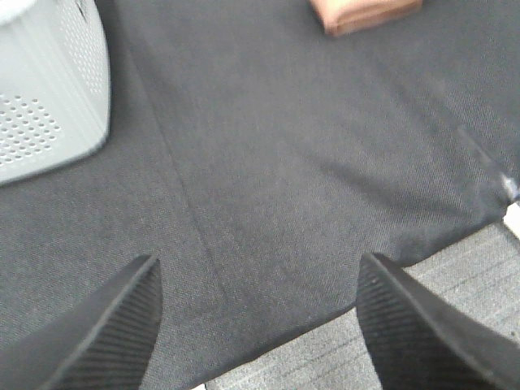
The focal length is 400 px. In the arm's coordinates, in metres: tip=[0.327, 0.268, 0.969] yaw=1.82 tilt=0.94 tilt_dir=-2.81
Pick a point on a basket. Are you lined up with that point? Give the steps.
Basket: pixel (48, 98)
Going straight down, the gripper lands at: (283, 375)
Error right in the image: about -0.189 m
Error up in the image: about 0.201 m
Image right, in the arm's axes = (cos(yaw), sin(yaw)) = (cos(1.82), sin(1.82)) = (-0.247, 0.969)
Image up, in the arm's axes = (-sin(yaw), cos(yaw)) = (-0.969, -0.247)
Move = error right * image right + error up * image up = -0.189 * (-0.247, 0.969) + 0.201 * (-0.969, -0.247) = (-0.148, -0.233) m
Target = tip + move = (0.327, 0.268) + (-0.148, -0.233) = (0.179, 0.035) m
Distance to move = sqrt((-0.148)^2 + (-0.233)^2) = 0.276 m
Lined up (within 0.02 m)? 0.276 >= 0.02, so no
